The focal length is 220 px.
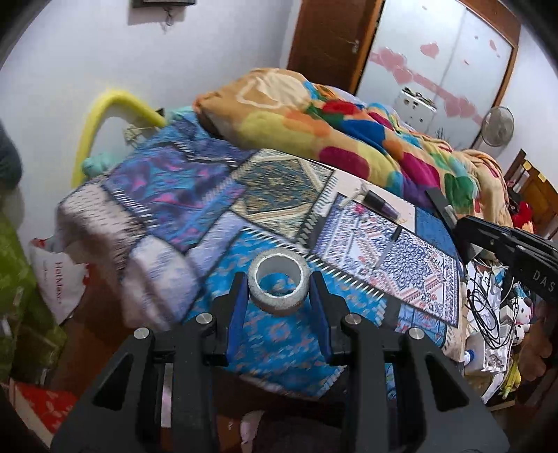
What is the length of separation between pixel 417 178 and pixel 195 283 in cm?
57.5

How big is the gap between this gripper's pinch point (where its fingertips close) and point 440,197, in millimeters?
157

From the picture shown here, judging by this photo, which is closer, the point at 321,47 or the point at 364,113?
the point at 364,113

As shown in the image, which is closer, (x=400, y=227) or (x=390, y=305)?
(x=390, y=305)

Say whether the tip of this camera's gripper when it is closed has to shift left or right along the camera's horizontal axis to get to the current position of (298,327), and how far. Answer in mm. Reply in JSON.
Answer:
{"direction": "right", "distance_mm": 27}

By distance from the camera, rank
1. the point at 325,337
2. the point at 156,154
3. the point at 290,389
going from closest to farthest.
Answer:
the point at 325,337 → the point at 290,389 → the point at 156,154

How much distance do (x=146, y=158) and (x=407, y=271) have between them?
1.785 ft

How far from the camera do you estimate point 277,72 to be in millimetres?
661

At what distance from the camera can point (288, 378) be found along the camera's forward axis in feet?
0.875

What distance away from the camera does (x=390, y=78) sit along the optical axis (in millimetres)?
1491

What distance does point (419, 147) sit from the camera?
1.861 ft

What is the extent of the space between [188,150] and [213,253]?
0.944 ft

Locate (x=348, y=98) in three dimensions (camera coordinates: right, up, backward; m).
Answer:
(0.390, 0.708, -1.003)

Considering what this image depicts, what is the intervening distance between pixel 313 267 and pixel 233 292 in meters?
0.221

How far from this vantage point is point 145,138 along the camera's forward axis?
101.0 centimetres

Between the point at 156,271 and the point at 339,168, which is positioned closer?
the point at 156,271

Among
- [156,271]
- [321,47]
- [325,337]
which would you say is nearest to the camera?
[325,337]

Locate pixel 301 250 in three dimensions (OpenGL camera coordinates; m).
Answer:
(0.034, -0.039, -0.323)

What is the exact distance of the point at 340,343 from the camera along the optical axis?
0.067 metres

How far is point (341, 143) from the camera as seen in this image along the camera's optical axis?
50.9cm

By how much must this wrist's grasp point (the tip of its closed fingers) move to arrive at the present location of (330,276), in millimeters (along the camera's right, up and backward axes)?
(76, -41, -170)

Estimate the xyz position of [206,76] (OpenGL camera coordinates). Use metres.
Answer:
(-0.540, 1.105, -1.240)

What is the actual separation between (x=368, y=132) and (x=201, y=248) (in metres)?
0.556

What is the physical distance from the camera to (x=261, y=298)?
0.362ft

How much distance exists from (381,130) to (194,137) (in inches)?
21.61

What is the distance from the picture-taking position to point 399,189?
50.0 centimetres

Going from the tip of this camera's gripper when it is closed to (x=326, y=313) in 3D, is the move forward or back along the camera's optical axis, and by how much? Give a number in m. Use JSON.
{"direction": "back", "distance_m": 0.048}
